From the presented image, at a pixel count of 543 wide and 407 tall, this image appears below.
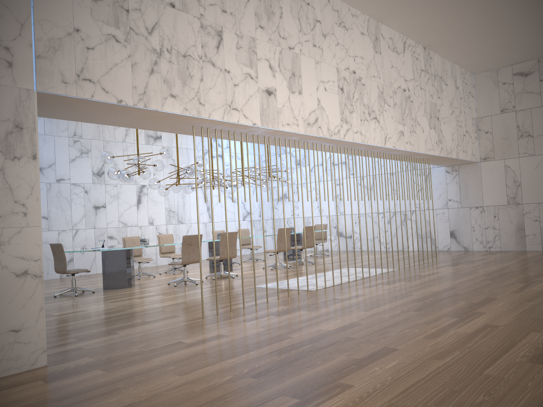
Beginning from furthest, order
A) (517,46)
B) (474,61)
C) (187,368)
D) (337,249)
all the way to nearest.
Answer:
(337,249) > (474,61) > (517,46) > (187,368)

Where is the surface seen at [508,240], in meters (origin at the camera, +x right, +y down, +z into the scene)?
(6.44, 1.01, 12.76)

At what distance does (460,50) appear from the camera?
11267 millimetres

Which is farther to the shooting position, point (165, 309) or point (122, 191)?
point (122, 191)

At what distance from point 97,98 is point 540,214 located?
11594mm

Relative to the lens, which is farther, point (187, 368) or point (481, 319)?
point (481, 319)

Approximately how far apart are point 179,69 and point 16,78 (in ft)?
6.13

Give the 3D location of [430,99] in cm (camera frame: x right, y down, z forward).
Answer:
(369, -242, 1094)

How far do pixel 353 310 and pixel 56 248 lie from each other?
5.81m

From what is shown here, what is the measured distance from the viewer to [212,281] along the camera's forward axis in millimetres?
9800

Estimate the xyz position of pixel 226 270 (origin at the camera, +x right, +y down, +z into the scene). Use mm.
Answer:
(-1110, 1642, 11511)

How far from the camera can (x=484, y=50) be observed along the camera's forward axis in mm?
11324

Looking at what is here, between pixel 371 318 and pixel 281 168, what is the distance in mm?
2811

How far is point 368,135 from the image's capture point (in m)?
8.73

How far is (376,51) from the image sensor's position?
916 cm

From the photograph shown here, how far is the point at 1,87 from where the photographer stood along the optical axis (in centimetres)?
410

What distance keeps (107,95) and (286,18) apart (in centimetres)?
344

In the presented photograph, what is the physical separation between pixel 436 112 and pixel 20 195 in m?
9.52

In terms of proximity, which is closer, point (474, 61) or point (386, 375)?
point (386, 375)

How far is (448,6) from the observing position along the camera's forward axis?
8783 mm

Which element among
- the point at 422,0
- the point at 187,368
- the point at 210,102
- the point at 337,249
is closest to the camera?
the point at 187,368

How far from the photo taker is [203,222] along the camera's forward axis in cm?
1595

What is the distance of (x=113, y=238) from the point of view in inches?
530
